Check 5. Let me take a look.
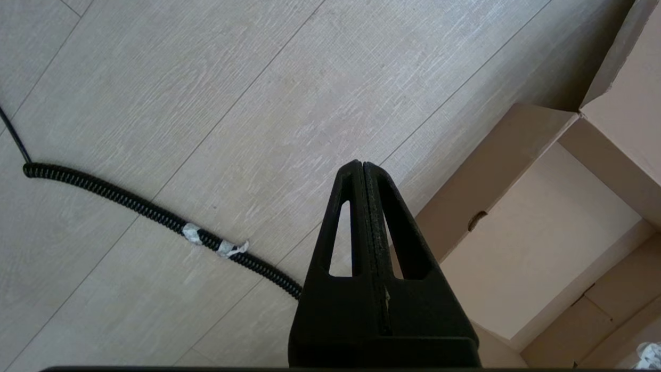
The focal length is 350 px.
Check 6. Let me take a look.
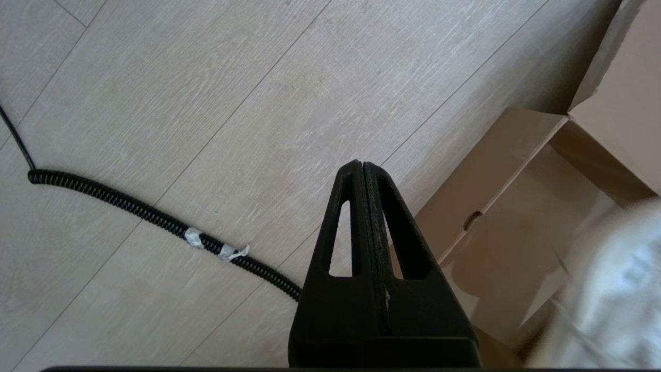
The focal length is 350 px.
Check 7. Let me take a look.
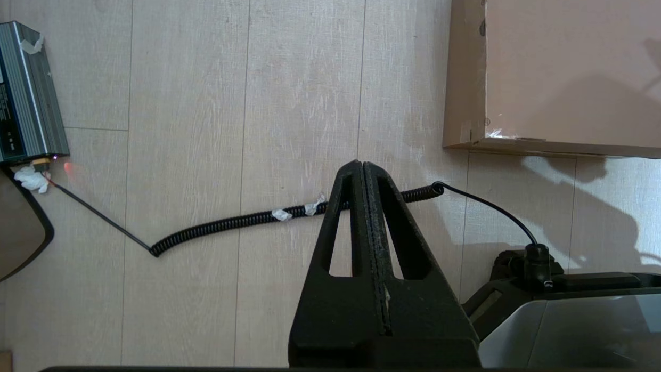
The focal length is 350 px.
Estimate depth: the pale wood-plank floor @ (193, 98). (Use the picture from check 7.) about 60.8 cm
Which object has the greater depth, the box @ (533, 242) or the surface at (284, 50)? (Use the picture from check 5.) the box @ (533, 242)
